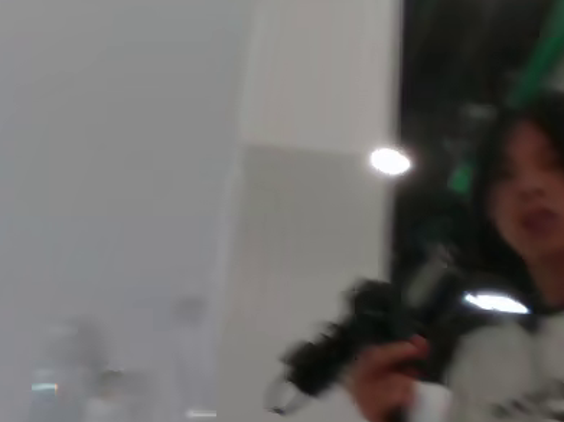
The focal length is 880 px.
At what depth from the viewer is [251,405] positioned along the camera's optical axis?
1832 millimetres

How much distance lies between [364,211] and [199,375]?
129.3cm

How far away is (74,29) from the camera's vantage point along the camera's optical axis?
3.338 feet

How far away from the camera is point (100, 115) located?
3.166 ft

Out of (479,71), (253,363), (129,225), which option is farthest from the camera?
(479,71)

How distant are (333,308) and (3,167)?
115.4 centimetres

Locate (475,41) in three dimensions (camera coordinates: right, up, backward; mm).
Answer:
(1018, 905, -4785)

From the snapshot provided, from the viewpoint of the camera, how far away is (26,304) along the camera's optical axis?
84.7 centimetres

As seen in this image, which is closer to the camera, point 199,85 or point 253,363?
point 199,85

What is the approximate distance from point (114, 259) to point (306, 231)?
1.192 m

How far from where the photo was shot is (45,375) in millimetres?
817

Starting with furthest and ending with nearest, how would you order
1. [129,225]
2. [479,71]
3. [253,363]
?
[479,71]
[253,363]
[129,225]

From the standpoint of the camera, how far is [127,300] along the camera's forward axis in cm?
86.6

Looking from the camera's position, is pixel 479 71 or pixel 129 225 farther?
pixel 479 71

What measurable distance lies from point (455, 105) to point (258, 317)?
142.33 inches

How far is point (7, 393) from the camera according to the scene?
804mm

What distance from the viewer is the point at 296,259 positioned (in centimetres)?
201.6

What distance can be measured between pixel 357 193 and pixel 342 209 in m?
0.059

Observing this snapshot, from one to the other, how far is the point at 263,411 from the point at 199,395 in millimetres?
1022

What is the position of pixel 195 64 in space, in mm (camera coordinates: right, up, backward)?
(-101, 173, -1022)

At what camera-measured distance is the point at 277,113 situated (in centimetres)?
222.6

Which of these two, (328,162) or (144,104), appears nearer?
(144,104)

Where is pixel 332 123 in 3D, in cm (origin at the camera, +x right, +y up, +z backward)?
(12.6, 22.2, -222.3)
